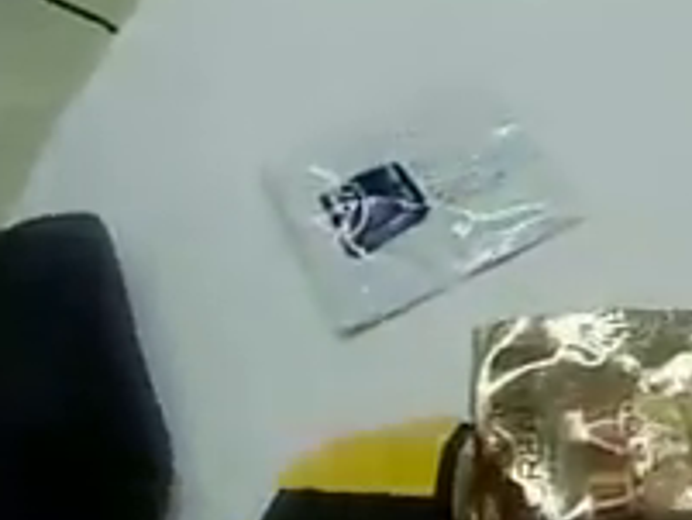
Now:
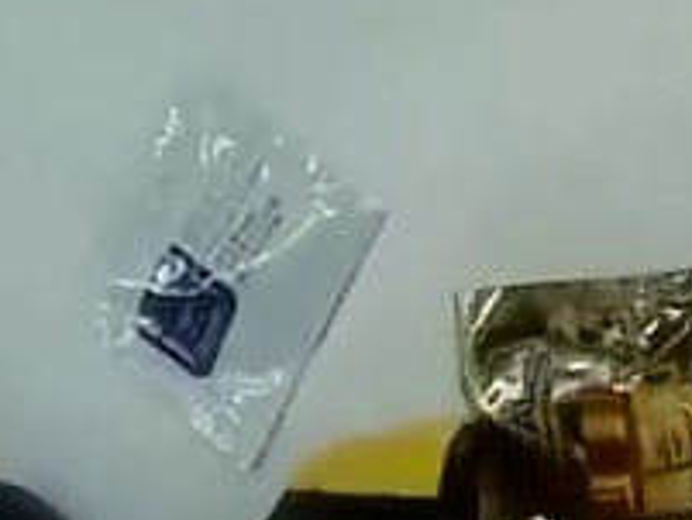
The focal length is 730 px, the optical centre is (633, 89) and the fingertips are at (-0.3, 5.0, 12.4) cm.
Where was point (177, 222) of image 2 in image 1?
[409, 154]
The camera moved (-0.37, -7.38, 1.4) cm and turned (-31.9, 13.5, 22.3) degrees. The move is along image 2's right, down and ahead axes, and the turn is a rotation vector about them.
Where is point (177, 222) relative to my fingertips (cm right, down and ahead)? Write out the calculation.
In image 1: (409, 154)
Lens distortion: significant, but it mostly cancels in the depth
Without the rotation = (409, 154) rotated by (31.9, -13.5, -22.3) degrees = (138, -144)
Disparity in y = -144 - 222 = -366 px
Pixels from centre = -144 - 89 = -233 px
Depth = (focal length · move down - pixels from centre · move ahead) / disparity = (730 · (-7.38) - (-233) · 1.4) / (-366) = (-5387.4 - (-326.2)) / (-366) = -5061.2 / (-366) = 13.8 cm
Right of the camera ≈ -10.2 cm
Down from the camera ≈ 3.0 cm
From the fingertips = (right, down, depth) - fingertips = (-10.2, 3.0, 13.8) - (-0.3, 5.0, 12.4) = (-9.9, -2.0, 1.4) cm
Would the fingertips close on that exact spot? no
